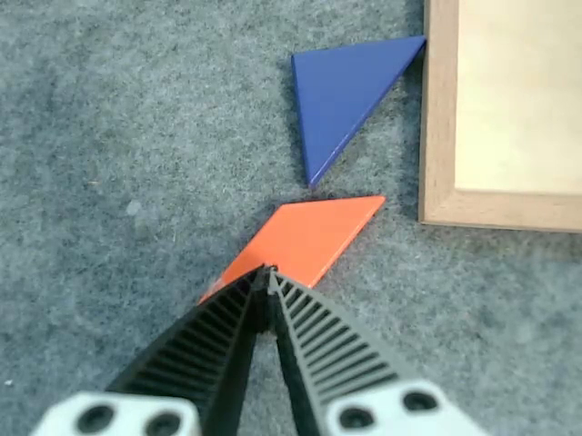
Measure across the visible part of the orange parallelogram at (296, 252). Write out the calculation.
Physical size: about 2.5 cm
Endpoints: (264, 225), (323, 275)
Apparent size = sqrt((323 - 264)^2 + (275 - 225)^2) = 77 px
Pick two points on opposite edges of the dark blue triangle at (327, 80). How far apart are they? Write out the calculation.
Physical size: about 3.3 cm
Endpoints: (294, 54), (369, 113)
Apparent size = sqrt((369 - 294)^2 + (113 - 54)^2) = 95 px
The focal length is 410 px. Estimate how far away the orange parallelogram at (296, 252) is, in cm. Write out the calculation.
Distance from the camera = focal length * physical size / apparent size = 410 * 2.5 / 77 = 13.3 cm
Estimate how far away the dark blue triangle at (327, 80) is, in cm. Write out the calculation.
Distance from the camera = focal length * physical size / apparent size = 410 * 3.3 / 95 = 14.2 cm
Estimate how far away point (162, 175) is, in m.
0.150
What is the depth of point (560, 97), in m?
0.138
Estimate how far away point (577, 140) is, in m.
0.135
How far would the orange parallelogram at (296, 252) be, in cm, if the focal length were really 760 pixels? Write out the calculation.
Distance from the camera = focal length * physical size / apparent size = 760 * 2.5 / 77 = 24.7 cm
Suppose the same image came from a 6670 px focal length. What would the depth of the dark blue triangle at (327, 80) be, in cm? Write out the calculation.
Distance from the camera = focal length * physical size / apparent size = 6670 * 3.3 / 95 = 231.7 cm
